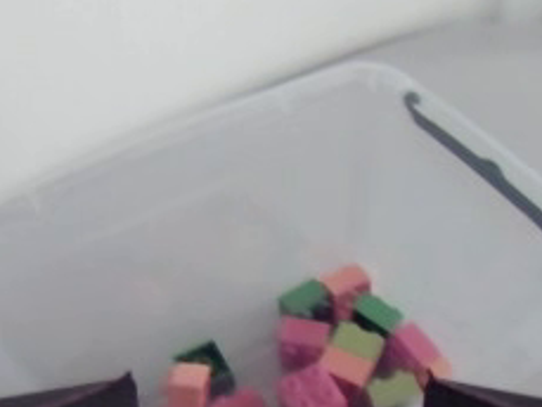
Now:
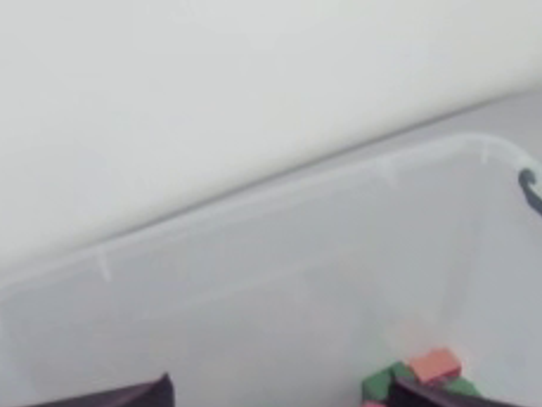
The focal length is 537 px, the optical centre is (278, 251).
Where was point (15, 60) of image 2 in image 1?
out of view
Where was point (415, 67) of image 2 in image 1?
[322, 10]
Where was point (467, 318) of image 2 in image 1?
[371, 234]
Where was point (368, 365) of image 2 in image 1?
[283, 283]
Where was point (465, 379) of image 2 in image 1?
[374, 294]
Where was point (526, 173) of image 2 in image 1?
[411, 95]
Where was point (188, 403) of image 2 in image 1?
[120, 333]
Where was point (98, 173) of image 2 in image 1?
[23, 129]
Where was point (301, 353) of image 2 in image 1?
[219, 273]
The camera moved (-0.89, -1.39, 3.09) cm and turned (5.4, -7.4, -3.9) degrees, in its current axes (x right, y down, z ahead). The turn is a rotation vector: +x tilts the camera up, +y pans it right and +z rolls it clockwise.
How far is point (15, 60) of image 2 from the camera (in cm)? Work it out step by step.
Same point in image 1: out of view, so can't triangulate
Depth ≈ 37.0 cm
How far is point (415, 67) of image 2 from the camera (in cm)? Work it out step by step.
Same point in image 1: (322, 10)
Lens distortion: too large to triangulate
Depth ≈ 57.9 cm
